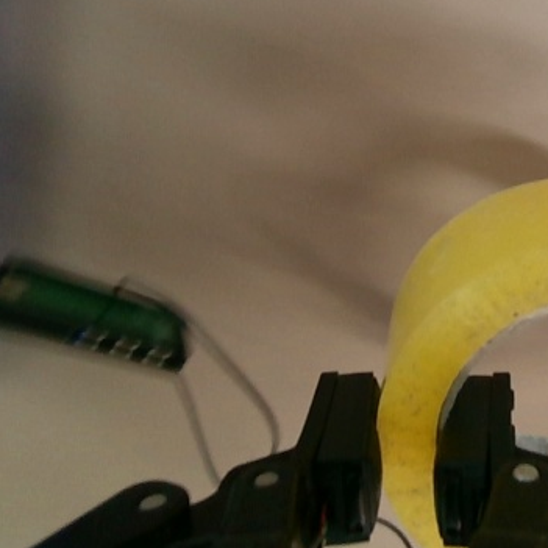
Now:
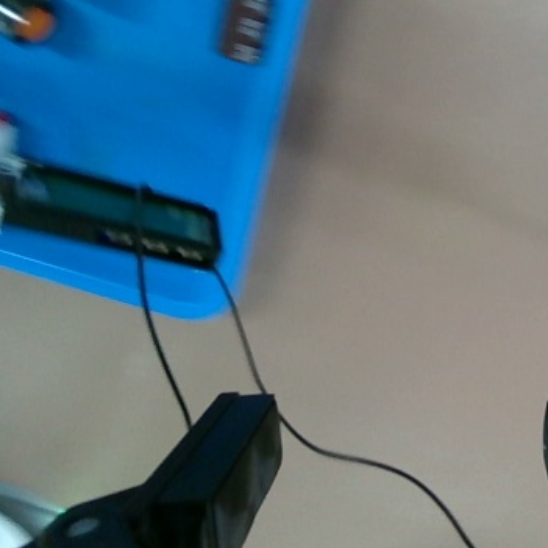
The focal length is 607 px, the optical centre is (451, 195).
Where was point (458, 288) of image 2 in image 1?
[291, 333]
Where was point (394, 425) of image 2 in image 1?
hidden
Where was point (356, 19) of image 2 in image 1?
out of view
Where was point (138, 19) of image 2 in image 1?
out of view
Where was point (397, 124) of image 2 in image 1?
[169, 75]
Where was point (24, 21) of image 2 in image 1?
out of view
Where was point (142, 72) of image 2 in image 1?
out of view
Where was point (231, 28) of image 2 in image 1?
out of view
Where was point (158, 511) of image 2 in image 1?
on the gripper
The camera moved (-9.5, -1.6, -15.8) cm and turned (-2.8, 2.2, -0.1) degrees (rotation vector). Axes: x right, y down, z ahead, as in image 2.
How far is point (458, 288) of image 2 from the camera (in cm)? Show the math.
Same point in image 1: (291, 333)
Lens distortion: small
Without the rotation = (291, 333) rotated by (2.8, -2.2, 0.1) degrees = (267, 303)
Disparity in x = 267 - 458 = -191 px
Pixels from centre = 267 - 451 = -184 px
Depth = (focal length * move right - pixels from centre * move ahead) / disparity = (607 * (-9.5) - (-184) * (-15.8)) / (-191) = (-5766.5 - 2907.2) / (-191) = -8673.7 / (-191) = 45.4 cm
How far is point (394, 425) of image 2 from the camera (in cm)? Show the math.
Same point in image 1: hidden, so can't triangulate
Depth by eye: about 50.4 cm
